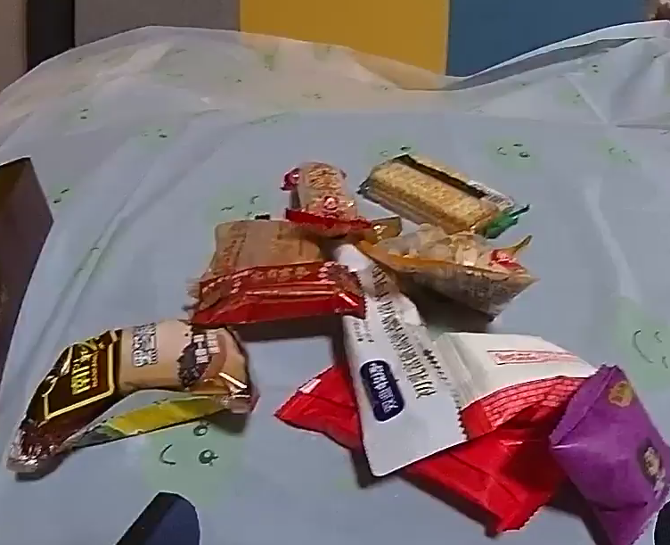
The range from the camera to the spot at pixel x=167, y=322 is 0.242 meters.
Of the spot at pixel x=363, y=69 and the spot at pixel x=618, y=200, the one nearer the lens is the spot at pixel x=618, y=200.
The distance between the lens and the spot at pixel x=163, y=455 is 0.221 meters.
